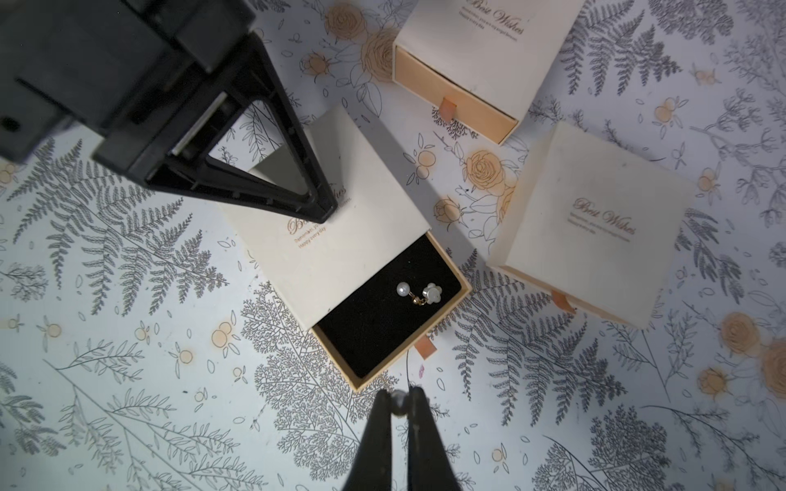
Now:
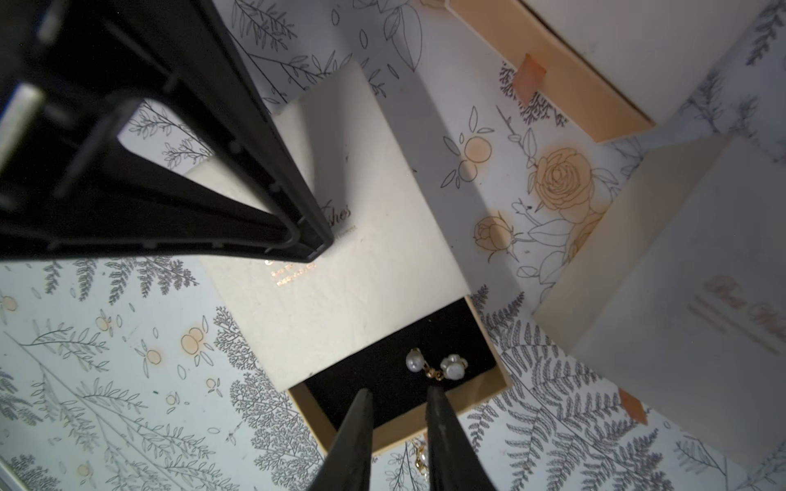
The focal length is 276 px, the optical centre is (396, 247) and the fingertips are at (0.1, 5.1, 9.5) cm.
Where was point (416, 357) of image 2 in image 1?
[404, 286]
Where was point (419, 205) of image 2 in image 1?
[393, 182]
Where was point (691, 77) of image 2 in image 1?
[529, 96]
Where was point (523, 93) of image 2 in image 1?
[446, 120]
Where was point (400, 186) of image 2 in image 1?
[376, 170]
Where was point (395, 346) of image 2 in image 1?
[388, 291]
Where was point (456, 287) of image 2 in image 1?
[421, 226]
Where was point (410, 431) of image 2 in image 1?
[408, 344]
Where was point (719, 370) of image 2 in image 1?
[601, 258]
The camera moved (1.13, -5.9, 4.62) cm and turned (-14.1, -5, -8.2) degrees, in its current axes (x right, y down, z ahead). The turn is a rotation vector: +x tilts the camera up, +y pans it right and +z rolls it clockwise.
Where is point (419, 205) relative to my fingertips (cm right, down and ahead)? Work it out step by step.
In image 1: (393, 182)
Lens distortion: small
With the camera's turn undone = (393, 182) rotated by (14.1, 5, 8.2) degrees = (434, 106)
Disparity in y = 106 - 205 = -99 px
Pixels from centre = 106 - 247 = -141 px
Depth = (focal length · move down - pixels from centre · move ahead) / disparity = (276 · (-5.9) - (-141) · 4.62) / (-99) = (-1628.4 - (-651.42)) / (-99) = -976.98 / (-99) = 9.9 cm
Right of the camera = (x - centre x) · depth / focal length = (419 - 396) · 9.9 / 276 = 0.8 cm
Down from the camera = (y - centre y) · depth / focal length = (205 - 247) · 9.9 / 276 = -1.5 cm
From the fingertips = (right, down, depth) - fingertips = (0.8, -1.5, 9.9) - (0.1, 5.1, 9.5) = (0.7, -6.6, 0.4) cm
If I closed now, would that point be between the fingertips? no
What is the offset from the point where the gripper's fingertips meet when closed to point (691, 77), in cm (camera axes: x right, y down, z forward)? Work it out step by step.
In image 1: (529, 96)
Lens distortion: small, but non-square pixels can throw off triangulation
Estimated depth ≈ 9.3 cm
Right of the camera ≈ 10.0 cm
Down from the camera ≈ -5.4 cm
From the fingertips = (right, down, depth) - fingertips = (10.0, -5.4, 9.3) - (0.1, 5.1, 9.5) = (9.9, -10.5, -0.2) cm
If I closed now, would that point be between the fingertips? no
